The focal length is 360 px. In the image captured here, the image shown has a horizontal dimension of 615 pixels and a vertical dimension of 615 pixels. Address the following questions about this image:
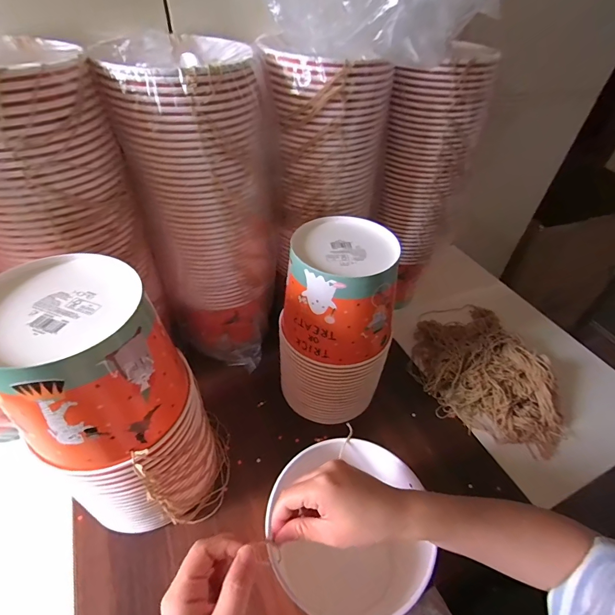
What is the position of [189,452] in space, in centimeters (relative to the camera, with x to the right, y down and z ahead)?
(-13.4, 16.7, 40.4)

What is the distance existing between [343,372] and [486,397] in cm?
24.8

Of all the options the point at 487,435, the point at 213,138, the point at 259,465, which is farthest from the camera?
the point at 487,435

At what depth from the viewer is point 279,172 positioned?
49.3 centimetres

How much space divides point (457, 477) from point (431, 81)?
0.542 m

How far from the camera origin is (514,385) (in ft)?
1.897

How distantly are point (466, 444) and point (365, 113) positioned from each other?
0.496 m

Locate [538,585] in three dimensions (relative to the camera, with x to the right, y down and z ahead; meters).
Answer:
(0.217, 0.263, 0.317)

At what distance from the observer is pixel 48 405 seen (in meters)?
0.268

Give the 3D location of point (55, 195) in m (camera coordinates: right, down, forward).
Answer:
(-0.242, -0.106, 0.358)

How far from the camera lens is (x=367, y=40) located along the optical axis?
377 millimetres

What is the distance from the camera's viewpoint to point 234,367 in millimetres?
640

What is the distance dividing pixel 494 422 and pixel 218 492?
0.441 metres

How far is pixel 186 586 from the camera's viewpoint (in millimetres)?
245

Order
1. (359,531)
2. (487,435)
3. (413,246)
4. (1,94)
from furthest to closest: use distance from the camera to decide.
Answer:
(413,246) → (487,435) → (1,94) → (359,531)

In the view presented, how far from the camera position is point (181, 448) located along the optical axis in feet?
1.264

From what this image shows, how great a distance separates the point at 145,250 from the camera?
472mm

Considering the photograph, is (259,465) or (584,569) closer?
(584,569)

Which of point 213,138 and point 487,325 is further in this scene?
point 487,325

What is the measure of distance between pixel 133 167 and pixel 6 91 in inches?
4.67

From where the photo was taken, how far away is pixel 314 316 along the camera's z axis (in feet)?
1.422

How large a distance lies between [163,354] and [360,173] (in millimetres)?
354
